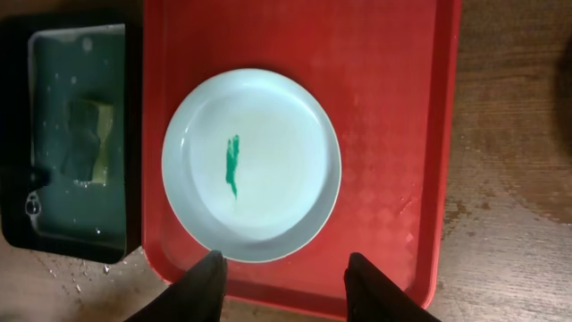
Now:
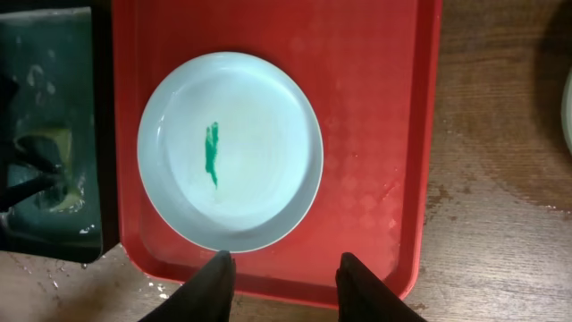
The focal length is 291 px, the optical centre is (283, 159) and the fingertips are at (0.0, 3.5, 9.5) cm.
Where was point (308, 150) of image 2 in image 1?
[326, 164]
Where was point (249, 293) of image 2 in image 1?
[264, 303]
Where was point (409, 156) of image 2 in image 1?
[427, 172]
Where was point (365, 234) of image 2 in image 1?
[382, 247]
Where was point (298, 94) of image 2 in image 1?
[316, 109]
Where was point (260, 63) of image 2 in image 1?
[280, 80]
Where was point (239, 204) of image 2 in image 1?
[257, 215]
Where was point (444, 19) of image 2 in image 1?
[461, 38]
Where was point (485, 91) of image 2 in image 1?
[504, 108]
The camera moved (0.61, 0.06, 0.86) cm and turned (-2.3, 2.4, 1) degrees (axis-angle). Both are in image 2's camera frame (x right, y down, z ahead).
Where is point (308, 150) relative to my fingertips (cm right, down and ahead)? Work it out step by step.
In image 1: (326, 164)
Lens distortion: small
With the camera's turn undone = (326, 164) rotated by (2.3, -2.4, -1) degrees = (314, 152)
Disparity in x = 314 - 308 = 6 px, too small to triangulate
Estimated depth ≈ 27.1 cm
Right of the camera = (x - centre x) · depth / focal length = (308 - 283) · 27.1 / 291 = 2.3 cm
Down from the camera = (y - centre y) · depth / focal length = (150 - 159) · 27.1 / 291 = -0.8 cm
Offset = (right, down, depth) - fingertips = (2.3, -0.8, 27.1) - (0.0, 3.5, 9.5) = (2.3, -4.3, 17.6) cm
If I closed now, would that point be between the fingertips? no
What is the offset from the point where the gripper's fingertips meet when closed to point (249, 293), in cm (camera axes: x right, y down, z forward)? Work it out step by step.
In image 1: (264, 303)
Lens distortion: small
With the camera's turn undone = (264, 303) rotated by (2.3, -2.4, -1) degrees = (255, 290)
Disparity in x = 255 - 249 = 6 px, too small to triangulate
Estimated depth ≈ 29.2 cm
Right of the camera = (x - centre x) · depth / focal length = (249 - 283) · 29.2 / 291 = -3.4 cm
Down from the camera = (y - centre y) · depth / focal length = (293 - 159) · 29.2 / 291 = 13.4 cm
Offset = (right, down, depth) - fingertips = (-3.4, 13.4, 29.2) - (0.0, 3.5, 9.5) = (-3.4, 9.9, 19.7) cm
If I closed now, would that point be between the fingertips? no
